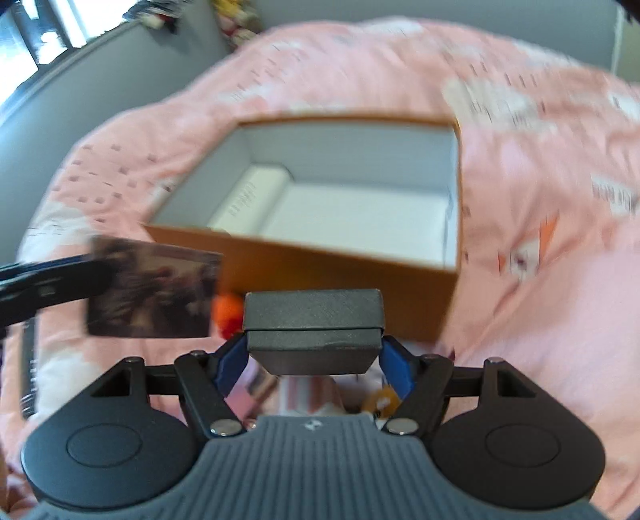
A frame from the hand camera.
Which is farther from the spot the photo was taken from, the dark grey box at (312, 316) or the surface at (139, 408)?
The dark grey box at (312, 316), I'd say.
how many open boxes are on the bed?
there is one open box.
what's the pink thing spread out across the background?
a patterned pink bed cover
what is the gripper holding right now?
a small dark grey box
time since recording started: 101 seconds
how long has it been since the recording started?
it has been 101 seconds since the recording started.
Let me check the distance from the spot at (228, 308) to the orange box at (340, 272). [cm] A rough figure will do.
Around 14 centimeters, point to point.
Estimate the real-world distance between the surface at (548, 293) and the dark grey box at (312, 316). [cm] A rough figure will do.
Roughly 21 centimeters.
